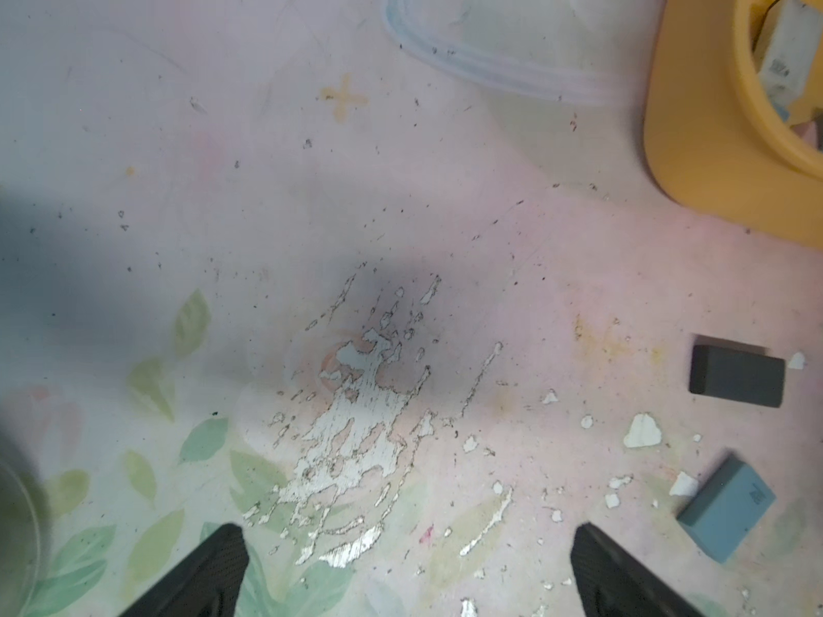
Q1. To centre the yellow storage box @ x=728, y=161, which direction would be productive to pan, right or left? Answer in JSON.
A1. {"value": "right"}

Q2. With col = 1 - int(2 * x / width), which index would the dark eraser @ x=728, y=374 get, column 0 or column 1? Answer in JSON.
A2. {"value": "column 0"}

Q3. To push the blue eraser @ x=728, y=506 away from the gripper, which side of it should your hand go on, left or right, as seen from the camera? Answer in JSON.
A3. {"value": "left"}

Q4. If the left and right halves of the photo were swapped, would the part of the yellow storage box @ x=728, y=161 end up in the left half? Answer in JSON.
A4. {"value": "yes"}

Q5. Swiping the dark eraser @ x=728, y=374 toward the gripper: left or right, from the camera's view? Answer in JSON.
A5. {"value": "left"}

